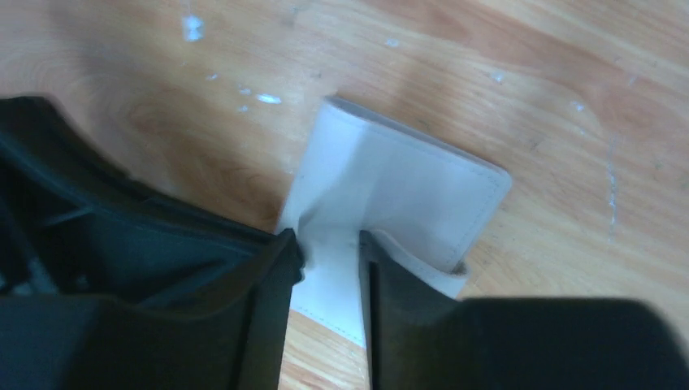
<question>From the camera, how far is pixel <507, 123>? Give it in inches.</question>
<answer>5.1 inches</answer>
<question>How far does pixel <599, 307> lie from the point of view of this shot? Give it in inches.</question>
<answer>1.3 inches</answer>
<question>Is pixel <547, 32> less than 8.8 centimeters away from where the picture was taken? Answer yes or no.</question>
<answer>no</answer>
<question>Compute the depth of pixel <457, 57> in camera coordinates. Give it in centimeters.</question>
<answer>12.4 centimeters</answer>
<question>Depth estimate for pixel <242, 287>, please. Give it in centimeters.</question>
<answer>8.5 centimeters</answer>
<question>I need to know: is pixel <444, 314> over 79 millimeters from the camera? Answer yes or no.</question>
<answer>no</answer>
